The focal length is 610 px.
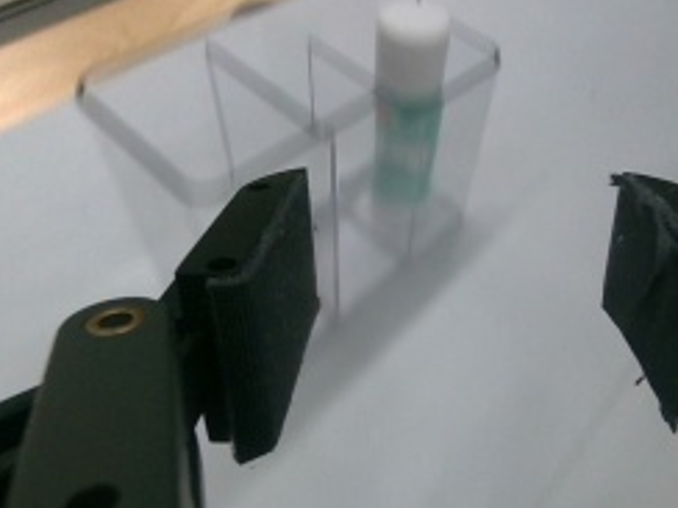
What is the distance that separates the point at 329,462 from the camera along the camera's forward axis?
0.688 feet

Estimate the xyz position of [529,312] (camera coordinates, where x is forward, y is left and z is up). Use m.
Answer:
(0.246, -0.080, -0.025)

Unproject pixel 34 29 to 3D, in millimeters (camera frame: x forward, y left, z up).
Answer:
(1451, 663, 497)

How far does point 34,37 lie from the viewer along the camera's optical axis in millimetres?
401

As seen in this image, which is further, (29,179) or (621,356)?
(29,179)

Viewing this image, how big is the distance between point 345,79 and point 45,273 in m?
0.147

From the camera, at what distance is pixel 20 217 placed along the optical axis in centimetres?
28.6

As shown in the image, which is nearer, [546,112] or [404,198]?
[404,198]

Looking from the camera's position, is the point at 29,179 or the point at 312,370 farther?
the point at 29,179

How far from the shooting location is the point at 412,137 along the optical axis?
0.210 m

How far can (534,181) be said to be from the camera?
0.294m

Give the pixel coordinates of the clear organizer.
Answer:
(254,95)

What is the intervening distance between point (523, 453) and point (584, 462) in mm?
22

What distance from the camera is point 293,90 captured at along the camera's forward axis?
0.780ft

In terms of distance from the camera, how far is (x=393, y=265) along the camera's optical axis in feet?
0.857

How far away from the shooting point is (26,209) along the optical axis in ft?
0.950

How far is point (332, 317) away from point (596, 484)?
11.7cm

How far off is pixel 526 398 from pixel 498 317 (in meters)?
0.037
